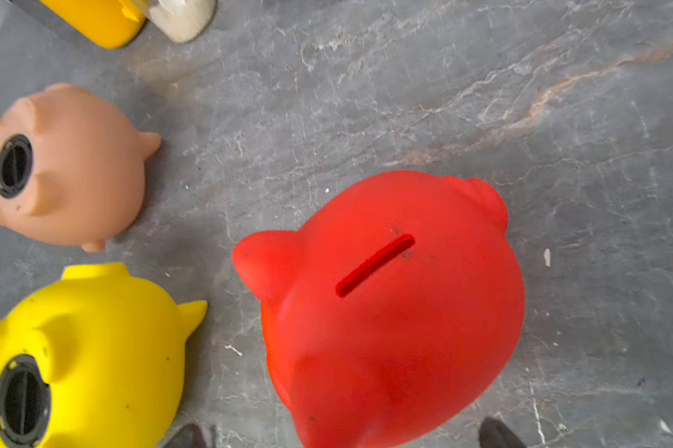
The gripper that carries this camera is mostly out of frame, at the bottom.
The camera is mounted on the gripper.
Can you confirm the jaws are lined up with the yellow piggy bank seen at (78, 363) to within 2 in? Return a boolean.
False
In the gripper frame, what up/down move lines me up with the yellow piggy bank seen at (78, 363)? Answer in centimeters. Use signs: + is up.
-5.8
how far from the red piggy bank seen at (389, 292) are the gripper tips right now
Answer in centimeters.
4.7
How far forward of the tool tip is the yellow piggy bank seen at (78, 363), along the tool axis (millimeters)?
80
